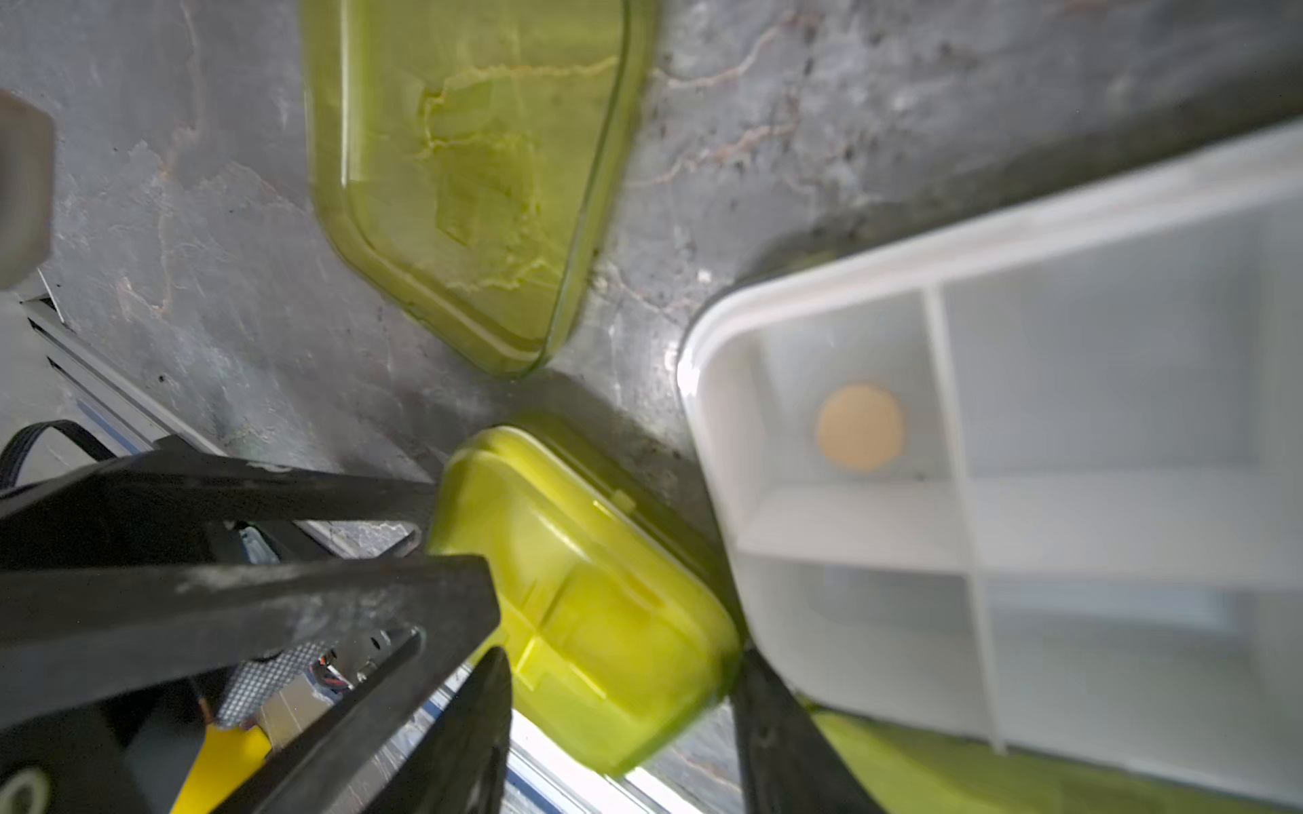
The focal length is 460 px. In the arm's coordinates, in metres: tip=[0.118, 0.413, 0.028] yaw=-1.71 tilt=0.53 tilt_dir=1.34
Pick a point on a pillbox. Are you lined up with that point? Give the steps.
Pillbox: pixel (586, 585)
Spot straight below the gripper: (630, 668)
Error right in the picture ≈ -0.010 m
Error up in the picture ≈ 0.018 m
Picture right, in the arm's axes = (cos(yaw), sin(yaw)) = (cos(-1.71), sin(-1.71)) = (-0.139, -0.990)
Picture up, in the arm's axes = (-sin(yaw), cos(yaw)) = (0.990, -0.139)
Move = error right × picture right + error up × picture up = -0.010 × (-0.139, -0.990) + 0.018 × (0.990, -0.139) = (0.019, 0.007) m
Target = tip + move = (0.118, 0.413) + (0.019, 0.007) = (0.137, 0.420) m
Distance to move = √(0.019² + 0.007²) = 0.02025 m
Lined up (within 0.02 m)? 0.02025 ≥ 0.02, so no
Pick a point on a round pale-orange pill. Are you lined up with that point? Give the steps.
Round pale-orange pill: pixel (860, 426)
Spot straight below the gripper: (630, 668)
Error right in the picture ≈ 0.032 m
Error up in the picture ≈ 0.053 m
Picture right, in the arm's axes = (cos(yaw), sin(yaw)) = (cos(-1.71), sin(-1.71)) = (-0.139, -0.990)
Picture up, in the arm's axes = (-sin(yaw), cos(yaw)) = (0.990, -0.139)
Move = error right × picture right + error up × picture up = 0.032 × (-0.139, -0.990) + 0.053 × (0.990, -0.139) = (0.048, -0.039) m
Target = tip + move = (0.118, 0.413) + (0.048, -0.039) = (0.166, 0.374) m
Distance to move = √(0.048² + (-0.039)²) = 0.062 m
Lined up (within 0.02 m)? 0.062 ≥ 0.02, so no
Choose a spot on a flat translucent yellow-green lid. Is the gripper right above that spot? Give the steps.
Flat translucent yellow-green lid: pixel (465, 177)
Spot straight below the gripper: (630, 668)
Error right in the picture ≈ -0.048 m
Error up in the picture ≈ 0.087 m
Picture right, in the arm's axes = (cos(yaw), sin(yaw)) = (cos(-1.71), sin(-1.71)) = (-0.139, -0.990)
Picture up, in the arm's axes = (-sin(yaw), cos(yaw)) = (0.990, -0.139)
Move = error right × picture right + error up × picture up = -0.048 × (-0.139, -0.990) + 0.087 × (0.990, -0.139) = (0.093, 0.035) m
Target = tip + move = (0.118, 0.413) + (0.093, 0.035) = (0.211, 0.448) m
Distance to move = √(0.093² + 0.035²) = 0.099 m
Lined up (within 0.02 m)? 0.099 ≥ 0.02, so no
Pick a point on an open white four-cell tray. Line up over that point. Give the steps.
Open white four-cell tray: pixel (988, 494)
Spot straight below the gripper: (630, 668)
Error right in the picture ≈ 0.050 m
Error up in the picture ≈ 0.047 m
Picture right, in the arm's axes = (cos(yaw), sin(yaw)) = (cos(-1.71), sin(-1.71)) = (-0.139, -0.990)
Picture up, in the arm's axes = (-sin(yaw), cos(yaw)) = (0.990, -0.139)
Move = error right × picture right + error up × picture up = 0.050 × (-0.139, -0.990) + 0.047 × (0.990, -0.139) = (0.040, -0.056) m
Target = tip + move = (0.118, 0.413) + (0.040, -0.056) = (0.158, 0.357) m
Distance to move = √(0.040² + (-0.056)²) = 0.069 m
Lined up before the move (within 0.02 m)? 0.069 ≥ 0.02, so no
